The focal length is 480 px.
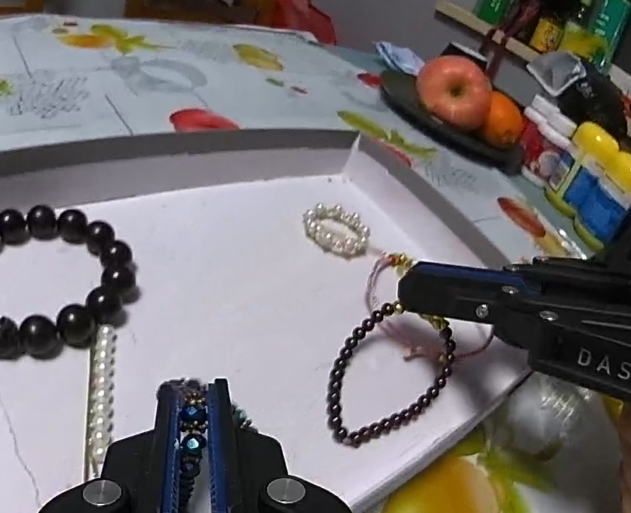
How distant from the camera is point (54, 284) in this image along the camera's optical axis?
0.176m

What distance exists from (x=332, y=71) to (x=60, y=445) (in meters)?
0.554

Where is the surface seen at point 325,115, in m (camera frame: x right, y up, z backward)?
(0.014, 0.134, -0.445)

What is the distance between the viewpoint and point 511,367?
25.2 cm

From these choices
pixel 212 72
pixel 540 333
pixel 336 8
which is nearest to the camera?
pixel 540 333

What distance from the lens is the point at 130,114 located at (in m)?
0.318

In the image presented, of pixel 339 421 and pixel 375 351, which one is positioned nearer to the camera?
pixel 339 421

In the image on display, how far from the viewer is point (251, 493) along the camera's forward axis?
0.263 feet

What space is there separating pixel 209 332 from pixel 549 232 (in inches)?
15.55

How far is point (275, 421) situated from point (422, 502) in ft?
0.226

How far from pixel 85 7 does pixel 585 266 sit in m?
1.306

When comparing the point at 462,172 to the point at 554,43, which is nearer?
the point at 462,172

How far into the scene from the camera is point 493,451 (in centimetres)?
20.4

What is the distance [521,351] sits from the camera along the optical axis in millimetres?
267

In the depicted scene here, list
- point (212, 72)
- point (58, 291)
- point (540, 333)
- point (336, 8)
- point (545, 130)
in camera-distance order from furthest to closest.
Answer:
point (336, 8), point (545, 130), point (212, 72), point (58, 291), point (540, 333)

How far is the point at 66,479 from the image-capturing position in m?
0.120

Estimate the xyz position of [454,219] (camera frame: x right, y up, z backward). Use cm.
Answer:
(8.8, 2.3, -28.9)

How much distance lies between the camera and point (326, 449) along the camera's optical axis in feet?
0.555

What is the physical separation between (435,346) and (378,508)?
0.100m

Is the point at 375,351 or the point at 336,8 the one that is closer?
the point at 375,351

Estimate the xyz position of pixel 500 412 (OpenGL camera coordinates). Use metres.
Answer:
(0.099, -0.076, -0.225)

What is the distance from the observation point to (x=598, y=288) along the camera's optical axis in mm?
186

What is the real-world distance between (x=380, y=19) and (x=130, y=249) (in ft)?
4.112
